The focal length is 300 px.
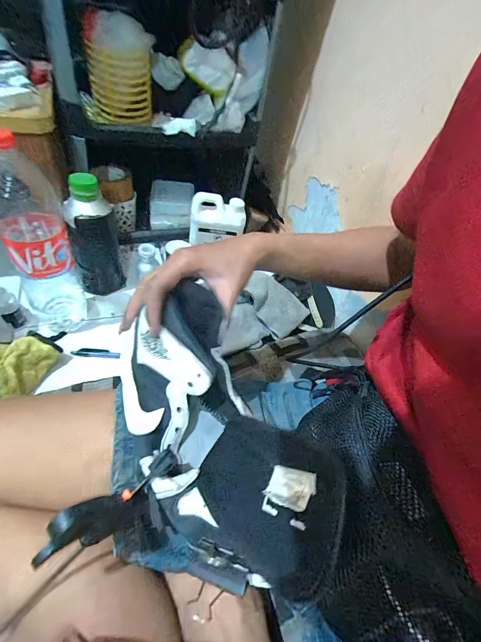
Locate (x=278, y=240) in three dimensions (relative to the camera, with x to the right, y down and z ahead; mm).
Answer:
(44, -93, 346)

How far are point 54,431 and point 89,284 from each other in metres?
0.40

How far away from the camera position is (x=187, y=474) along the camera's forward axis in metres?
0.26

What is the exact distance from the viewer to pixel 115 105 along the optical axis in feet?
1.92

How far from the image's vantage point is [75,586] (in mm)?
232

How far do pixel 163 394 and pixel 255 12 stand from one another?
2.343 feet

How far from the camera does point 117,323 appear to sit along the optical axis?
1.992 ft

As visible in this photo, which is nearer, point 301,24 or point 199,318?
point 199,318

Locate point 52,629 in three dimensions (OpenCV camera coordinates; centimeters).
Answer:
(-13.3, 22.0, 21.4)

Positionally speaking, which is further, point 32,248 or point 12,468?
point 32,248

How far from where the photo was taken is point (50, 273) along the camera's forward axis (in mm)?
469

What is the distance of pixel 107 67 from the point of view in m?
0.53

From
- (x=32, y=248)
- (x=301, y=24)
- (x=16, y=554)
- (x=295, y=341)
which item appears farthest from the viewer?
(x=301, y=24)

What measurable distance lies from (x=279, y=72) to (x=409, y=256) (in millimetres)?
581

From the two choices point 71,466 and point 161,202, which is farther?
point 161,202

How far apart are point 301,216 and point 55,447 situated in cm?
69.2

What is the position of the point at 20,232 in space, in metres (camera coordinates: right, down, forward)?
(-0.350, -0.141, 0.478)

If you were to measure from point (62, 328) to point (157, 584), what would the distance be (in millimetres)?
457

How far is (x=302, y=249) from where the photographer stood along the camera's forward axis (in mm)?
360

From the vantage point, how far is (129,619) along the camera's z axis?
23.4 cm

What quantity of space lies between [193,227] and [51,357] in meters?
0.39

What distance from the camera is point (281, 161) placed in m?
0.79

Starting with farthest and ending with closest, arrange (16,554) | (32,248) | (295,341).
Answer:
(295,341), (32,248), (16,554)
